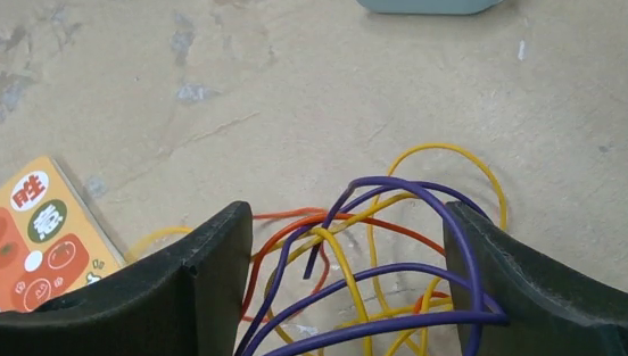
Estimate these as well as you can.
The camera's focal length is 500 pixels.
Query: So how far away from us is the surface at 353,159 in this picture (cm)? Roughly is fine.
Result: about 21 centimeters
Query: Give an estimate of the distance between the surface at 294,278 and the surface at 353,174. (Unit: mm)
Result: about 48 millimeters
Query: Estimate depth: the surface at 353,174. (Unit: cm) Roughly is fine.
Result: about 21 centimeters
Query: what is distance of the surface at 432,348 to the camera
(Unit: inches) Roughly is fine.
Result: about 7 inches
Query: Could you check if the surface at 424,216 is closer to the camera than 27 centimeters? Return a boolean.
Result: true
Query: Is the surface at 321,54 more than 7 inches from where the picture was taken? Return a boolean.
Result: true
